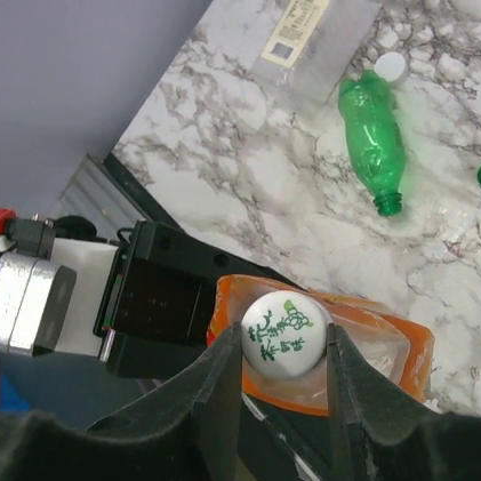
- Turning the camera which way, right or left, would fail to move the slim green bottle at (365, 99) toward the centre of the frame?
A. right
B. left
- B.
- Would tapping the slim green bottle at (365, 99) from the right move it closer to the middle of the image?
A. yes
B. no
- A.
